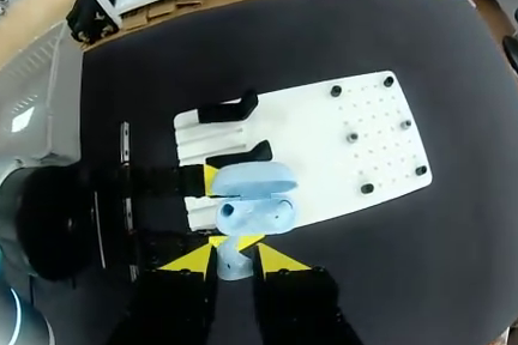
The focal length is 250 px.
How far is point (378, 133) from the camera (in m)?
0.273
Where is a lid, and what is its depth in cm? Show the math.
Pixel: (248, 179)
Endpoints: (214, 180), (295, 180)
Size in pixels = 295 - 214 = 81 px
True size ~ 4.5 cm
Depth = focal length * true size / size in pixels = 250 * 4.5 / 81 = 13.9 cm
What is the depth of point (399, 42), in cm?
30.7
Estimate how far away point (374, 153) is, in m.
0.267
